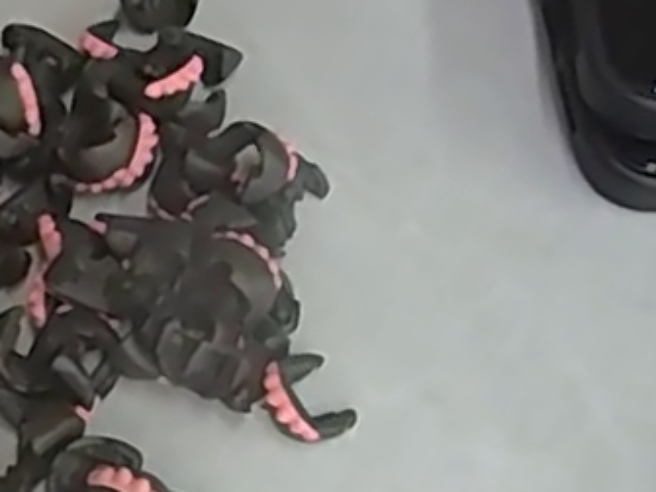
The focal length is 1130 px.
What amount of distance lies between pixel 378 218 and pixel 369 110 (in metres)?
0.022

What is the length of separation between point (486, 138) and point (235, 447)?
0.250ft

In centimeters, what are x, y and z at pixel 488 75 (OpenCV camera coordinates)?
(3.2, -3.3, 22.3)

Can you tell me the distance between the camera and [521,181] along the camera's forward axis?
0.700ft

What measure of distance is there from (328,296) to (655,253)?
6.0 cm

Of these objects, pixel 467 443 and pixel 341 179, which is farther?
pixel 341 179

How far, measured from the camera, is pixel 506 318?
0.659 feet

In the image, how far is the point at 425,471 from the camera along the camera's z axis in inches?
7.41

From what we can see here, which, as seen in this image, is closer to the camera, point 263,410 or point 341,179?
point 263,410

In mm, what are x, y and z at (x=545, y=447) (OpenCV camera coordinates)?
(37, 34, 192)

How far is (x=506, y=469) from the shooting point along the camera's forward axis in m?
0.189

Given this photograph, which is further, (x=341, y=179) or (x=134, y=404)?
(x=341, y=179)

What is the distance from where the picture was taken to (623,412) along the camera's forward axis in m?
0.196

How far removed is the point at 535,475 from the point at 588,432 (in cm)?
1.3

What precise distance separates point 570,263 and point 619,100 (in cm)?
3.0

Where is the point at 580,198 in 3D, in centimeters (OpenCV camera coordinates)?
(4.7, -0.9, 21.2)

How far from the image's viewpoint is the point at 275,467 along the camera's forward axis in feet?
0.618

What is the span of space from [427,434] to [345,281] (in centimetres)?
3.1

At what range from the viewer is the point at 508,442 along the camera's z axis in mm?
192

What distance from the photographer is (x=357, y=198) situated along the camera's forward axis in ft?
0.692

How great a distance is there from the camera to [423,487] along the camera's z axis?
0.187 meters
